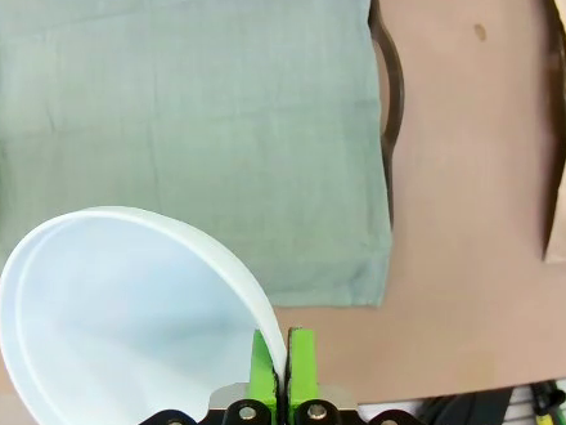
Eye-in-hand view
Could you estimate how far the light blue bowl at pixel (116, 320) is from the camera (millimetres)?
160 millimetres
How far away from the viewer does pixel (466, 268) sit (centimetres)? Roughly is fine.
42 centimetres
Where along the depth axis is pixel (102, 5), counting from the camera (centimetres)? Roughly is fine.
39 centimetres
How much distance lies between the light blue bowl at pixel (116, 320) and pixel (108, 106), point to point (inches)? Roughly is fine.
12 inches
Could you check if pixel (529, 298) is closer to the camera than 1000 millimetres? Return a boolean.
true
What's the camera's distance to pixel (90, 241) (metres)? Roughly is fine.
0.15 metres
